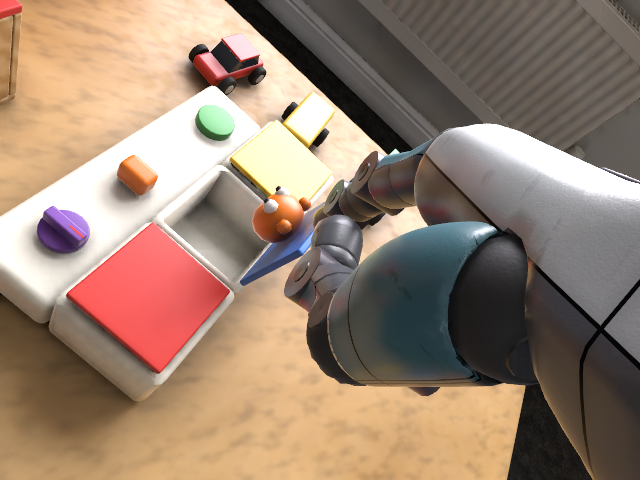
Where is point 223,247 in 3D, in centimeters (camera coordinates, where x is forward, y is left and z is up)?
(48.2, 9.6, -0.7)

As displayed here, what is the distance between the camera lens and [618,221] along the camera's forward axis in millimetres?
79

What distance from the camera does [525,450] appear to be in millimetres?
1306

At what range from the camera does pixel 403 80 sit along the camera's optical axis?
159.2 cm

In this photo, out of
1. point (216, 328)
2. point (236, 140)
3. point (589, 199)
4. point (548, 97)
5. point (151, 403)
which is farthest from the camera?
point (548, 97)

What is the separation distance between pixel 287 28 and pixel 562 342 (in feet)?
5.722

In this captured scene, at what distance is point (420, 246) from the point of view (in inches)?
4.18

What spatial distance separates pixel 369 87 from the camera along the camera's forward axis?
1.643 m

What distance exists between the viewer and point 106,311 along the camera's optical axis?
1.107 feet

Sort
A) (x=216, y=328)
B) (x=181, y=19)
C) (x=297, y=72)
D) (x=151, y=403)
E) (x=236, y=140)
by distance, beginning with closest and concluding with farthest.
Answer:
(x=151, y=403) → (x=216, y=328) → (x=236, y=140) → (x=181, y=19) → (x=297, y=72)

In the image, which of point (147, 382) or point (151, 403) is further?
point (151, 403)

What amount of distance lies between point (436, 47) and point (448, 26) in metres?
0.067

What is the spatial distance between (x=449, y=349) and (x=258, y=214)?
301mm

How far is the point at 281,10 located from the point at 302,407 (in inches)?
58.75

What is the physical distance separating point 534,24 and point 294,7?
756 millimetres

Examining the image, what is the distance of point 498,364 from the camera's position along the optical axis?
0.092 meters

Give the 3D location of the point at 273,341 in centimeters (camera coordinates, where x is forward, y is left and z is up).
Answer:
(47.1, 4.5, -9.8)

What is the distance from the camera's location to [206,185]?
44.8cm

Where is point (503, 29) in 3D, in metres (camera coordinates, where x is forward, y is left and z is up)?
(1.282, -0.484, 0.555)

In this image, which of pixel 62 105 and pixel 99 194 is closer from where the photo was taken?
pixel 99 194

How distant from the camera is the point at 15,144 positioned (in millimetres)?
430

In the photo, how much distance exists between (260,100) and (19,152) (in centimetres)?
29.0
